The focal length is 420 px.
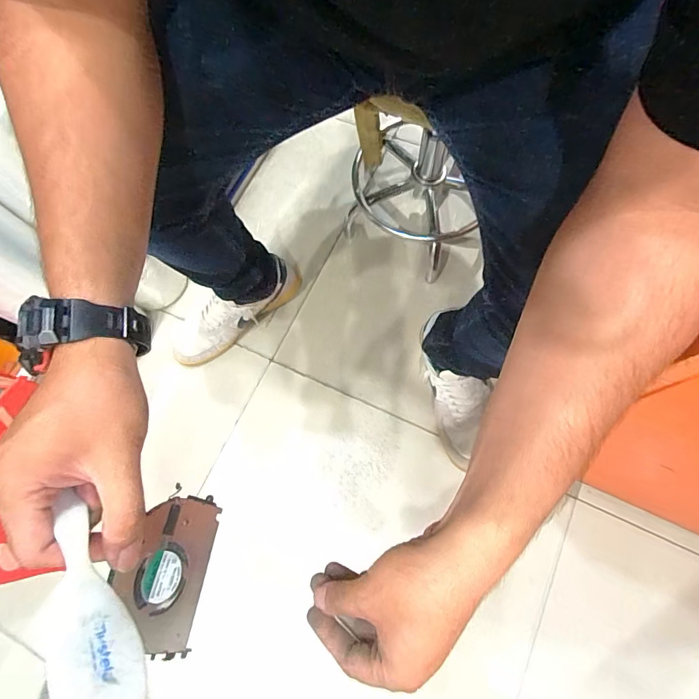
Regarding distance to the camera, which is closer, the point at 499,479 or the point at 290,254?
the point at 499,479

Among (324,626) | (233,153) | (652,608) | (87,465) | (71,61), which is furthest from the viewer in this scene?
(652,608)

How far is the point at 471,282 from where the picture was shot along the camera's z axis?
2.841 feet

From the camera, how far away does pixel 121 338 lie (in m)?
0.253

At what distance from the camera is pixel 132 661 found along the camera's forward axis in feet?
0.616

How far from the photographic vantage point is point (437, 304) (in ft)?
2.832

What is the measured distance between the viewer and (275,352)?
2.756 feet

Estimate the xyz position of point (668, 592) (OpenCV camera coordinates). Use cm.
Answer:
(52.6, 40.1, 69.1)

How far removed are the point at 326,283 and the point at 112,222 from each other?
0.627 metres

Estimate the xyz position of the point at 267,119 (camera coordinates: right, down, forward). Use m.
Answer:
(-0.080, -0.227, 0.413)

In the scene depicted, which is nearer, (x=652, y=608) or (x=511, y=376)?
(x=511, y=376)

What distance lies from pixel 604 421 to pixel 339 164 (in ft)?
2.935

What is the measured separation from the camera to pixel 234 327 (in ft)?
2.614

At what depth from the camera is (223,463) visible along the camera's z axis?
0.767m

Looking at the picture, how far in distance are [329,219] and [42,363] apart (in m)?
0.758

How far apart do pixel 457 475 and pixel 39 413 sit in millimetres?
665

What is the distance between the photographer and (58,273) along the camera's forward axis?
0.813 feet

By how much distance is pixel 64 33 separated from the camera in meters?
0.253

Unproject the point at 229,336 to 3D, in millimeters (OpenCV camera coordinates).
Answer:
(-232, -26, 811)

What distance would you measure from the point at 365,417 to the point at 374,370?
93mm

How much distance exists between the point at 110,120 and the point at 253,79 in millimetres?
171

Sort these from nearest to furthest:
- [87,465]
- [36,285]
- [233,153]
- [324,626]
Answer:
1. [87,465]
2. [324,626]
3. [233,153]
4. [36,285]

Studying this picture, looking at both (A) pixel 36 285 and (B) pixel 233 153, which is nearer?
(B) pixel 233 153
